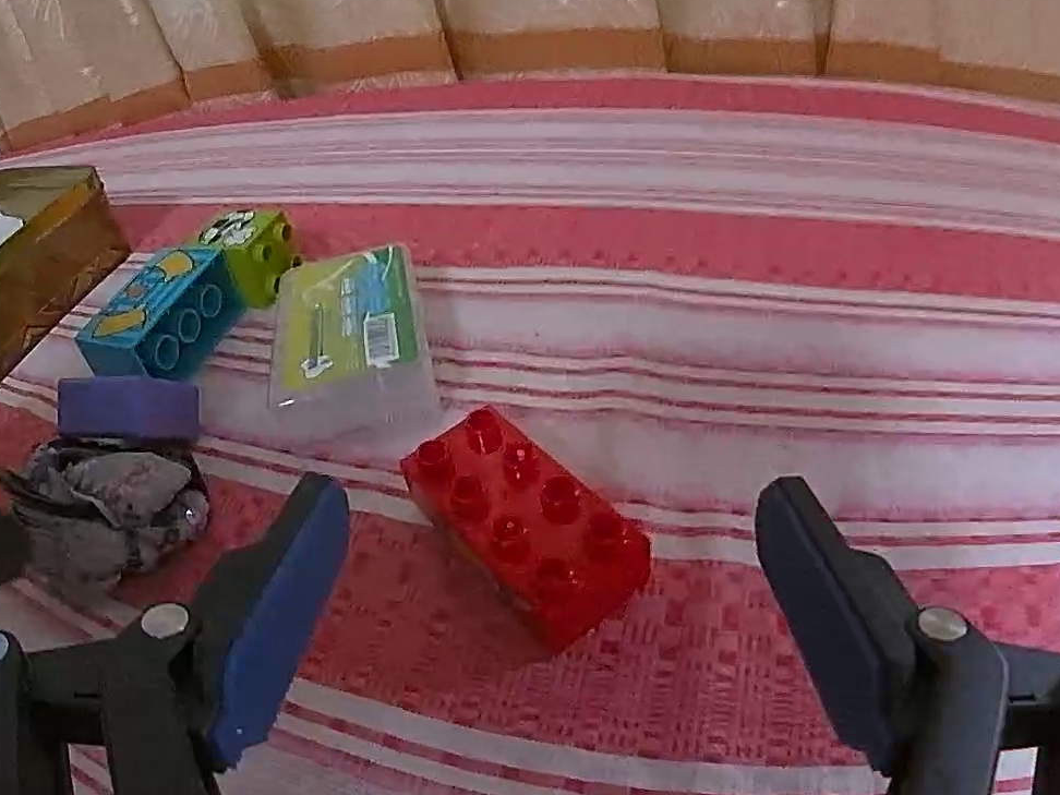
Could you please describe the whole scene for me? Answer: A gripper with two dark, blue-padded fingers is reaching over a red, pink and white striped cloth, with a red toy brick between its fingers. To the left are a blue toy brick, a green one, a clear case with a green and yellow label, a purple block, a crumpled grey item and part of a brownish box. A cream curtain-like fabric with an orange-brown band runs along the back.
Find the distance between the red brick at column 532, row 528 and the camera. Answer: From the viewpoint of this photo, the red brick at column 532, row 528 is 15 centimeters away.
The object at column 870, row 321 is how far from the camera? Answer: The camera sees the object at column 870, row 321 at a depth of 22 centimeters.
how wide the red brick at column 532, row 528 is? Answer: To fit around the red brick at column 532, row 528, the fingers should spread 3 centimeters.
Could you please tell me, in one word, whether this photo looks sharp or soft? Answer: Soft
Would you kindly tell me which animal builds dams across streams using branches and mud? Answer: The beaver
